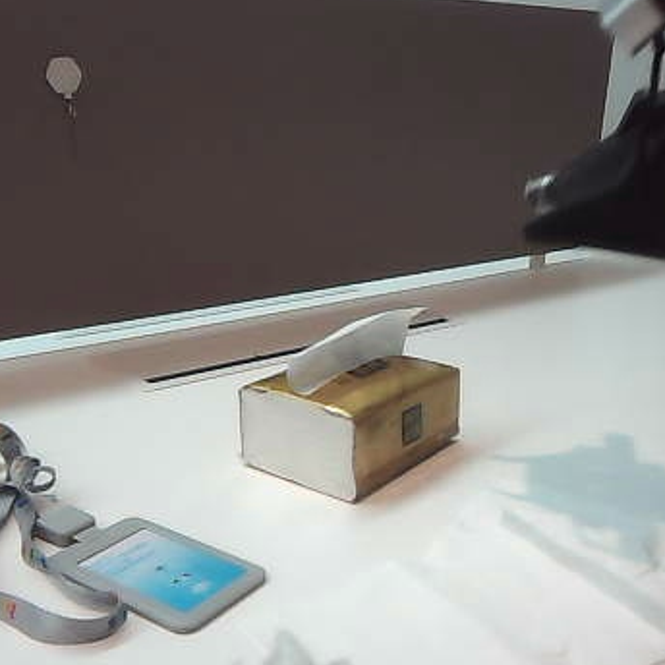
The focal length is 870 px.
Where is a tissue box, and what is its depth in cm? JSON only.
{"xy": [339, 439], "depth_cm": 55.3}
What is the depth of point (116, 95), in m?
0.792
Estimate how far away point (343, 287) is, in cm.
103.3
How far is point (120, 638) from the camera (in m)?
0.422
